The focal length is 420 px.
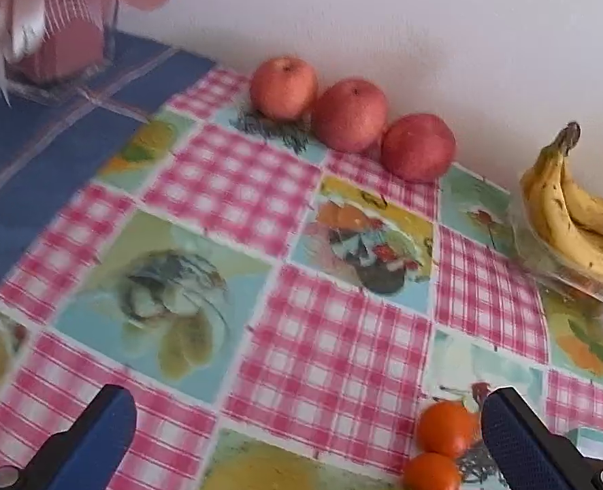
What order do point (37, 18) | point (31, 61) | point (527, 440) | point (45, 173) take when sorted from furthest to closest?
point (31, 61) > point (45, 173) > point (37, 18) > point (527, 440)

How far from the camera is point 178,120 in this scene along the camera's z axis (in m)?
0.38

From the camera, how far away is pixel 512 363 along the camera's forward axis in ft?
1.00

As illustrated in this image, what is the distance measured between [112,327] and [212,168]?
167mm

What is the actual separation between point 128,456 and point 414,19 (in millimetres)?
474

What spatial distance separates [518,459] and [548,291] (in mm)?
371

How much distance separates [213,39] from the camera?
0.47 meters

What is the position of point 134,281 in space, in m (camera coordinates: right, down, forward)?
(-0.113, 0.024, 0.267)

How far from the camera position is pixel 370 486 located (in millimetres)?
221

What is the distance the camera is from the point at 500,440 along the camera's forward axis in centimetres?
9.0

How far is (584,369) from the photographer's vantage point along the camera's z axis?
32.0 centimetres

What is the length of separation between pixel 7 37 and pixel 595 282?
1.898ft

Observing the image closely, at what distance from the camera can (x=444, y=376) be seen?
0.937 feet

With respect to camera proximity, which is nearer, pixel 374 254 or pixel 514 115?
pixel 374 254

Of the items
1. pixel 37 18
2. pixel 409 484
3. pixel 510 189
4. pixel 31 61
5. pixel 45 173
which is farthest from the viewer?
pixel 510 189

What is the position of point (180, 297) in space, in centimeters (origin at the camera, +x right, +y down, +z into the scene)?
(-8.1, 3.4, 26.9)

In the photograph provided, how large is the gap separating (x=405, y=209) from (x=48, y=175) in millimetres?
328

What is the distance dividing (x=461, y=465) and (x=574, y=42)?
440mm

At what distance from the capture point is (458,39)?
0.40m

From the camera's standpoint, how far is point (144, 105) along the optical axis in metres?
0.39

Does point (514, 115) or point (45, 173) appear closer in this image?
point (45, 173)

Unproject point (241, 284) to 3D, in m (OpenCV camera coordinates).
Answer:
(-0.042, 0.028, 0.288)

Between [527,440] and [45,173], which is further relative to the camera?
[45,173]
